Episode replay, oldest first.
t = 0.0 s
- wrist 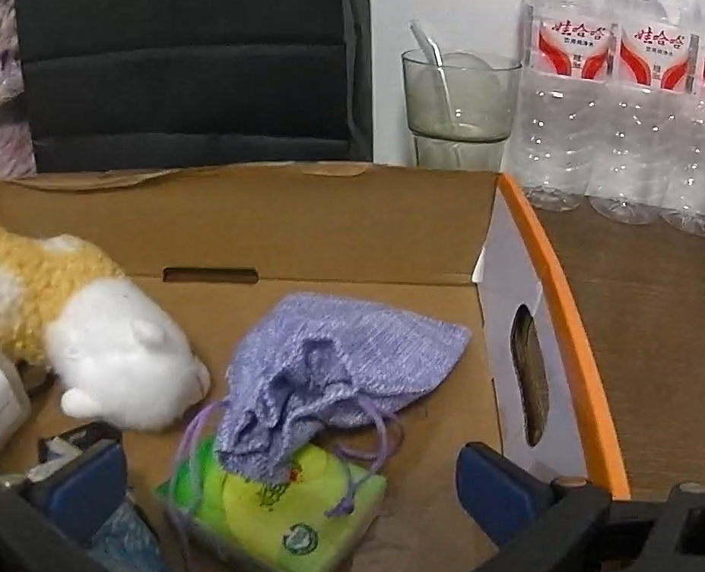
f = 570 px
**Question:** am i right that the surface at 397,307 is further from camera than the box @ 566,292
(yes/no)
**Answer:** Yes

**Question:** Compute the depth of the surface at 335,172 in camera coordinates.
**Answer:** 27.6 centimetres

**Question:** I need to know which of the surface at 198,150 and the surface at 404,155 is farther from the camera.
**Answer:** The surface at 404,155

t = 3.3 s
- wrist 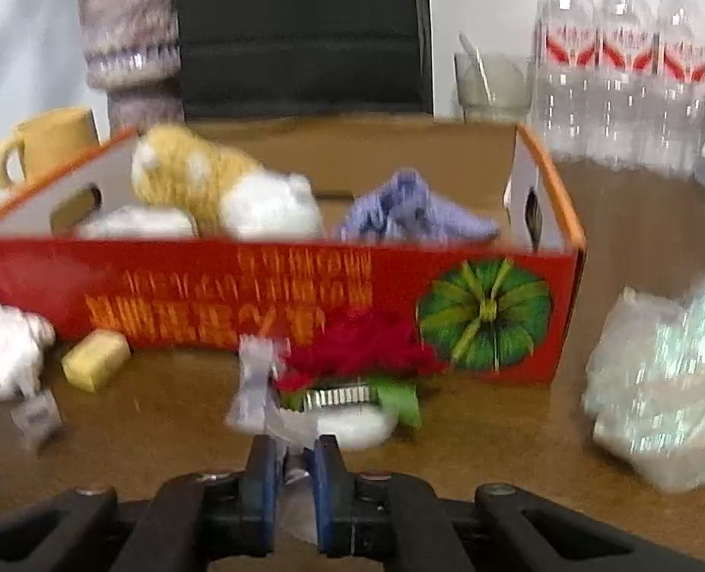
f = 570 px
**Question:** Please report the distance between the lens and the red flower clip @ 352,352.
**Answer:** 21.0 centimetres

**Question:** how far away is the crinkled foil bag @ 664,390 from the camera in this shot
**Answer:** 17.8 centimetres

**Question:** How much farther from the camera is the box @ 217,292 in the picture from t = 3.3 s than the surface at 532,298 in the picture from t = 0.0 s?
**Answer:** 4.1 centimetres

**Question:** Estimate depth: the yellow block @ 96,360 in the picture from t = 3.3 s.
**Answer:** 26.1 centimetres

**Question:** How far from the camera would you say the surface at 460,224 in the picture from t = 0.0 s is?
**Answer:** 28.6 centimetres

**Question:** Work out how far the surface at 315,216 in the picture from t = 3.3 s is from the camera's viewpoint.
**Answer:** 34.2 centimetres

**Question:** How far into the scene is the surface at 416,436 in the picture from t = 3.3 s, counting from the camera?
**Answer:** 22.9 centimetres

